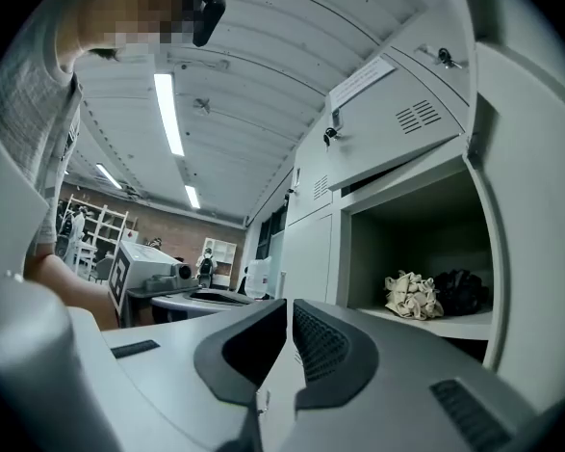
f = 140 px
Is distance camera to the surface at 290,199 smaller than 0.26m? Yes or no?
no
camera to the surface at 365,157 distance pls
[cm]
The surface at 365,157 sits about 22.6cm away.
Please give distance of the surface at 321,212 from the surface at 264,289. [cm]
Close to 162.8cm.
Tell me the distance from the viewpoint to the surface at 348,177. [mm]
Roughly 250mm from the viewpoint.
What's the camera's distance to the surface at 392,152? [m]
The camera is 0.180m from the surface at 392,152.
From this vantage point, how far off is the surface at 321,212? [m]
Close to 0.382m.
